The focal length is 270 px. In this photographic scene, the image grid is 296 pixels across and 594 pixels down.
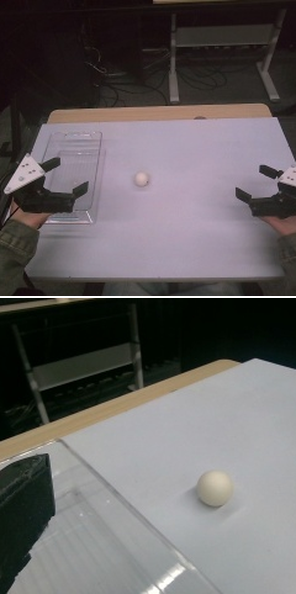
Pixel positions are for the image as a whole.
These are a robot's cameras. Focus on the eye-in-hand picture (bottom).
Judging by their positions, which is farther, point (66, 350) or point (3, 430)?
point (66, 350)

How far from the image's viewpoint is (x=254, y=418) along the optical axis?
445mm

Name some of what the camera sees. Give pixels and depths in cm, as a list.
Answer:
- ball (215,488): 28.1 cm

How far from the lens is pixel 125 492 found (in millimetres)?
329

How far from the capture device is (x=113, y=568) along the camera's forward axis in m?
0.249

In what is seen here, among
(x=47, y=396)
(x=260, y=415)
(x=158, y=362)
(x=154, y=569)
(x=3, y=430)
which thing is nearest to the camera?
(x=154, y=569)

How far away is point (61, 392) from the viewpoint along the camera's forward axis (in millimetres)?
2103

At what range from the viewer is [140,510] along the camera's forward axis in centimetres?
30.3

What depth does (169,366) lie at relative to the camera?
2519 mm

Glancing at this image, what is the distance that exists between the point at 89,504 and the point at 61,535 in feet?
0.155

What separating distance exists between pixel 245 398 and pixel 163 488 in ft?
0.922

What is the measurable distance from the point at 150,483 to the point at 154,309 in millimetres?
2094

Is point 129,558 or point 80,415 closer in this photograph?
point 129,558

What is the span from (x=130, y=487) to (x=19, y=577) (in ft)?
0.480

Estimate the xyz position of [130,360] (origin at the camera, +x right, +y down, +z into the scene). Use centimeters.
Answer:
(-12.7, -61.7, 192.5)

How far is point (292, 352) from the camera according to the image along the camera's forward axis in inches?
30.41

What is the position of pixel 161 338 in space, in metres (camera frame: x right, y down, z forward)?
(0.122, -0.915, 2.253)

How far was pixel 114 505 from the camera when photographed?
0.312 meters
